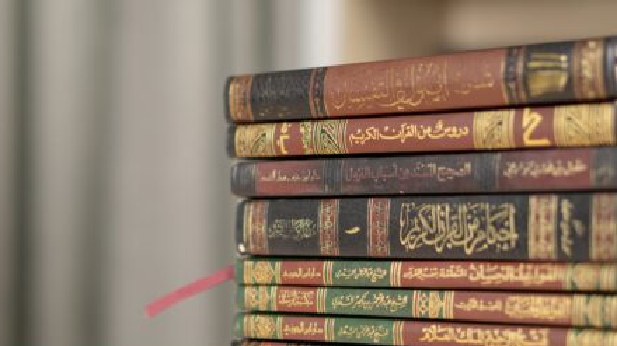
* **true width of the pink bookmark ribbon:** 0.7 centimeters.
